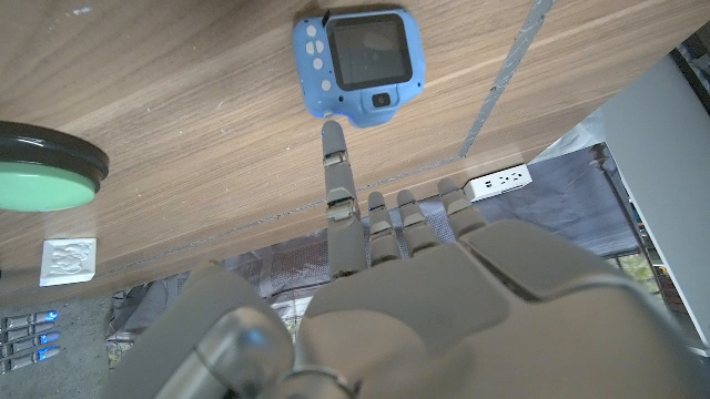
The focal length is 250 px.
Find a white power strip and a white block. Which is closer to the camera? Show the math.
White power strip: at (497, 180), depth ≈ 61.0 cm
White block: at (67, 261), depth ≈ 36.3 cm
Comparison: 36.3 < 61.0
Closer to the camera: white block
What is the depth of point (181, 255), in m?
0.63
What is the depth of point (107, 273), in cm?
60.8
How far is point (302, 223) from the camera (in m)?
0.63
